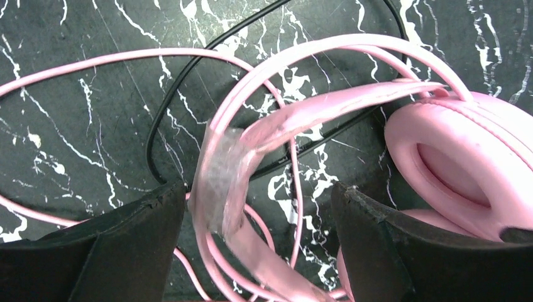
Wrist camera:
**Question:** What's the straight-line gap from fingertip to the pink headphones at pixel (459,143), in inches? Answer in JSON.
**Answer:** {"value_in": 4.2}

